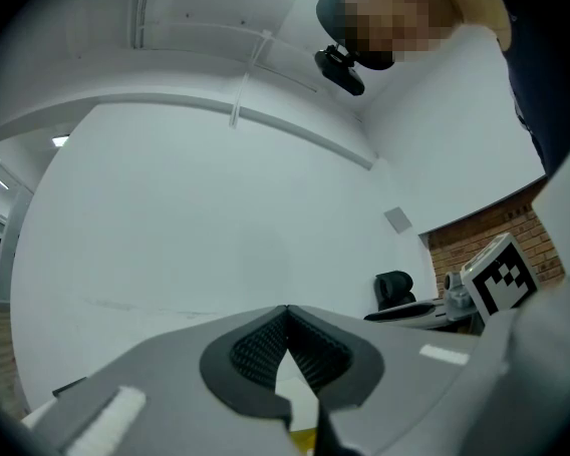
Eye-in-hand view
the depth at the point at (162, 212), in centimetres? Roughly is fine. Roughly 47 centimetres
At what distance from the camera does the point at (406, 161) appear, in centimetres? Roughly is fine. Roughly 111 centimetres
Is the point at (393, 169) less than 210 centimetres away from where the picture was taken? Yes
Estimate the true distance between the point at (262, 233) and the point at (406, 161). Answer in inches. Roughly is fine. Roughly 57 inches
